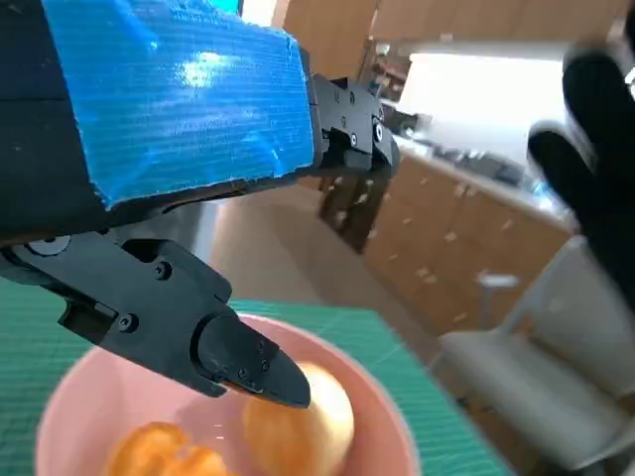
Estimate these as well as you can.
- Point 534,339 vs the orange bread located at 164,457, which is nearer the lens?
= orange bread located at 164,457
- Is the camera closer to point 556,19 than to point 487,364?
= No
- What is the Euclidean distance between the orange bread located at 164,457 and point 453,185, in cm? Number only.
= 207
